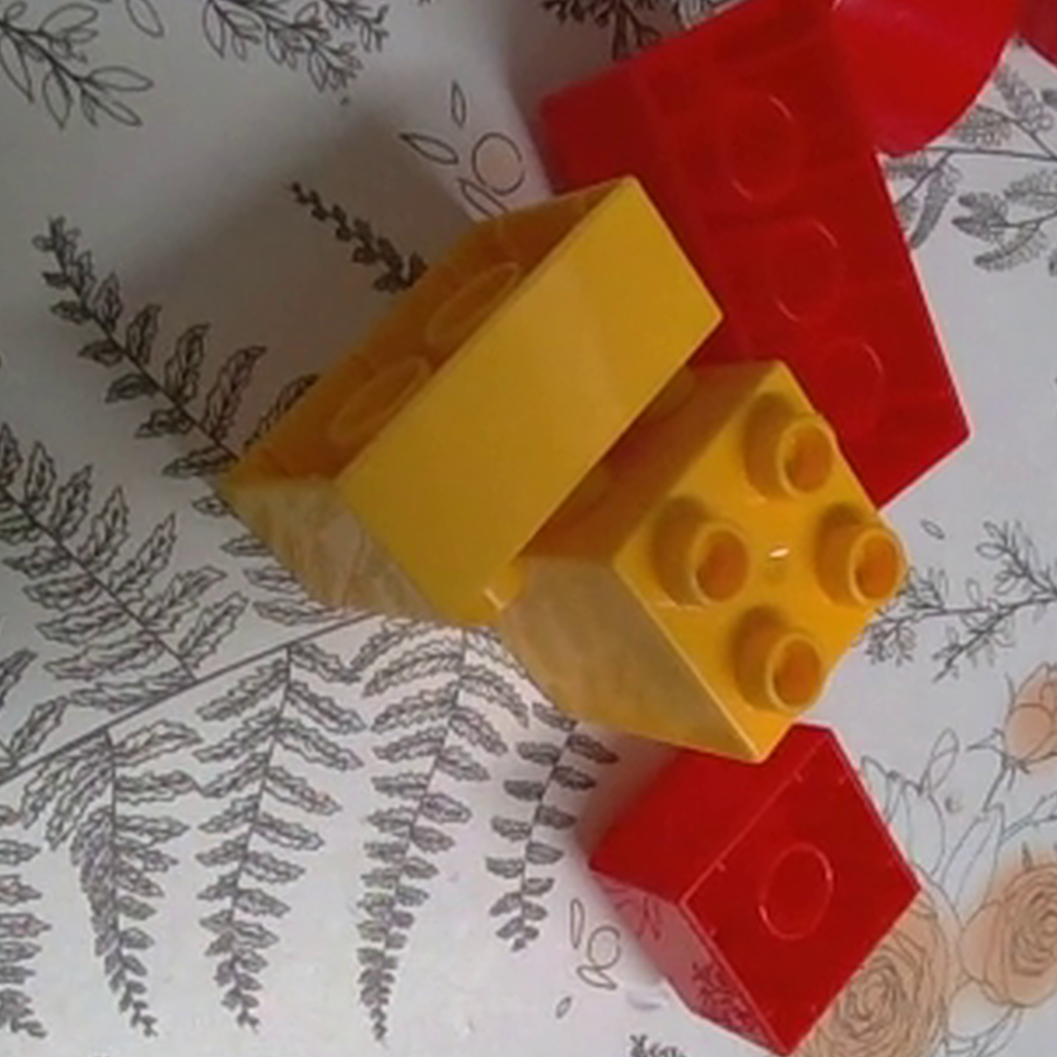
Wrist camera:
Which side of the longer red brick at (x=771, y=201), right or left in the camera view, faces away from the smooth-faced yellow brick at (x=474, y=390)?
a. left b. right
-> b.
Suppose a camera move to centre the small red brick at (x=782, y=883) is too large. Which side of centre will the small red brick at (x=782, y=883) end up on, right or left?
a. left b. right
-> a.
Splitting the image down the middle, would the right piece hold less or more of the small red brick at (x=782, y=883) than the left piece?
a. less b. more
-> b.
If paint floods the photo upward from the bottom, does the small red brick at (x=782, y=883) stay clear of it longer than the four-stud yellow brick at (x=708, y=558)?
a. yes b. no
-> b.
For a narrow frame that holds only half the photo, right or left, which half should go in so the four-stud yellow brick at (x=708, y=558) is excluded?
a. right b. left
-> b.
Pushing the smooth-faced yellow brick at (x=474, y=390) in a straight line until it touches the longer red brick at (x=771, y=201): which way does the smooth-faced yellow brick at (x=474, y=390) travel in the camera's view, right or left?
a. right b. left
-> a.
